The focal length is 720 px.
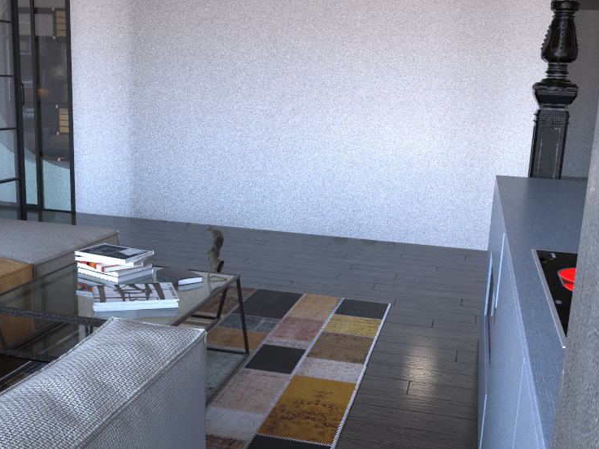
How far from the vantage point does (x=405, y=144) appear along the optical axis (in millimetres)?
5729

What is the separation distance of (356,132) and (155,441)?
15.0 feet

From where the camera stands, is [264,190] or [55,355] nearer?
[55,355]

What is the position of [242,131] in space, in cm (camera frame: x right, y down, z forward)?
(-47, -77, 603)

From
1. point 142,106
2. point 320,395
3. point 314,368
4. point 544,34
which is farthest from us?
point 142,106

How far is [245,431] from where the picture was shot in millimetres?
2578

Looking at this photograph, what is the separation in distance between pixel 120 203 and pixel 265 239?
1499 mm

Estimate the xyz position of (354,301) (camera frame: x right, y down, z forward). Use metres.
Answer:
(0.32, 0.45, 4.20)

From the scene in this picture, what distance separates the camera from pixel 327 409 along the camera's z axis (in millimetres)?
2785

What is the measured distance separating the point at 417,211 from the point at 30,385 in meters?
4.66

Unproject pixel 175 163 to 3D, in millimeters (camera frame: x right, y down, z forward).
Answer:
(-1067, -527, 6223)

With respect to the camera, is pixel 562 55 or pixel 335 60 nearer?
pixel 562 55

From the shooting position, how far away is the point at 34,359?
267cm

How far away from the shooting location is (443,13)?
18.0 ft

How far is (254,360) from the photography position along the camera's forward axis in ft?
10.6

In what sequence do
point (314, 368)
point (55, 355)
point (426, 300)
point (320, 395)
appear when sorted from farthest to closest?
1. point (426, 300)
2. point (314, 368)
3. point (320, 395)
4. point (55, 355)

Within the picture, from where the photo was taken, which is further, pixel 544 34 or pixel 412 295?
pixel 544 34

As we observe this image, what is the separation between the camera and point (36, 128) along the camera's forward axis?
21.2 ft

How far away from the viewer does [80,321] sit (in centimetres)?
255

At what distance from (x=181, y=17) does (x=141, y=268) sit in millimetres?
3479

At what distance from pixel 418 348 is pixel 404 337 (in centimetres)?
15

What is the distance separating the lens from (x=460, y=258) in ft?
17.8

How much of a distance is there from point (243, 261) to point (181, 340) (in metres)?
3.36
